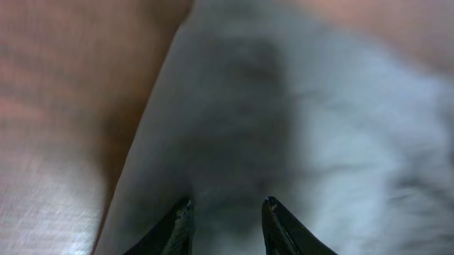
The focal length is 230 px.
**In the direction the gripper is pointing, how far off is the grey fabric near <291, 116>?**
Around 7.0 cm

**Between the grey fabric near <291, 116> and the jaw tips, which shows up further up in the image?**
The grey fabric near <291, 116>

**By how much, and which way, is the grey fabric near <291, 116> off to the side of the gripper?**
Right by 4.2 cm

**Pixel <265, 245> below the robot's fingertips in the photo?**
Yes

